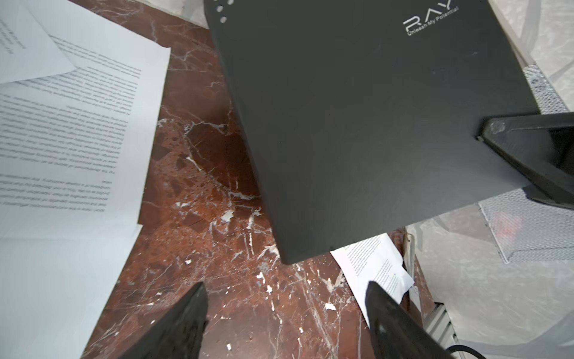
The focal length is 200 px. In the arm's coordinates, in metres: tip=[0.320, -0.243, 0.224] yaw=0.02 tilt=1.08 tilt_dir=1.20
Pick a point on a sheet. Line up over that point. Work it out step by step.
Sheet: pixel (369, 259)
Going straight down, the gripper lands at: (184, 294)
Offset right in the image ~ 0.390 m
Offset up in the image ~ 0.062 m
Image right, in the arm's axes = (cos(yaw), sin(yaw)) = (cos(0.02), sin(0.02)) = (1.000, 0.020)
Image up, in the arm's axes = (-sin(yaw), cos(yaw)) = (-0.020, 1.000)
Move = offset right * image right + offset up * image up = 0.390 * (1.000, 0.020) + 0.062 * (-0.020, 1.000) = (0.389, 0.070) m
Goal = tip + move = (0.320, -0.243) + (0.389, 0.070) = (0.709, -0.173) m
Length of the move = sqrt(0.389**2 + 0.070**2) = 0.395 m
Lined up before the move (within 0.02 m)? 0.395 >= 0.02, so no
